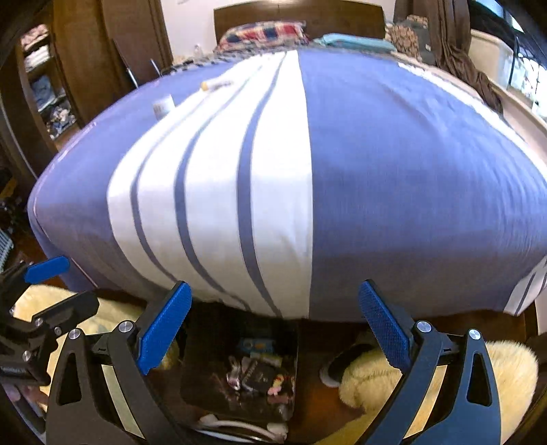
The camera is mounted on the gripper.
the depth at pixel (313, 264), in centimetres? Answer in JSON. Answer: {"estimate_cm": 15.2}
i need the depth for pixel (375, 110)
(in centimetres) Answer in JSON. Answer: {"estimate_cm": 17.5}
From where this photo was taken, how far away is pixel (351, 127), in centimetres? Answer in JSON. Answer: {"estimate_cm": 15.5}
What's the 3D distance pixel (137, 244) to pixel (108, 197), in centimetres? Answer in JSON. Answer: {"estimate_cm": 6.2}
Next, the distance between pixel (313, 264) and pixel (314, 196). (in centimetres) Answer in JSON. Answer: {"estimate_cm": 5.0}
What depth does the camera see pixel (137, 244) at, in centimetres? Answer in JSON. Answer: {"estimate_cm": 17.6}
